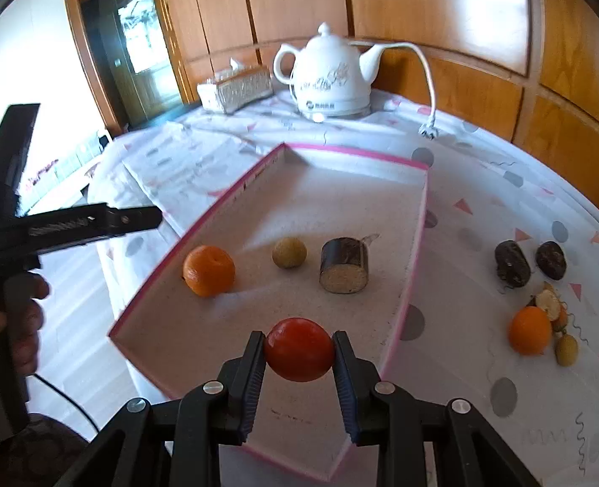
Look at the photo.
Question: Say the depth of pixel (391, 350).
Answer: approx. 0.131 m

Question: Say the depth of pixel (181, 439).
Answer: approx. 0.047 m

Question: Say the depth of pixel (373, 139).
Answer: approx. 0.338 m

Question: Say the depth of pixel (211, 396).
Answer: approx. 0.067 m

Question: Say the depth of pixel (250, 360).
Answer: approx. 0.089 m

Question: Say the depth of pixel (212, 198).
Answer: approx. 0.308 m

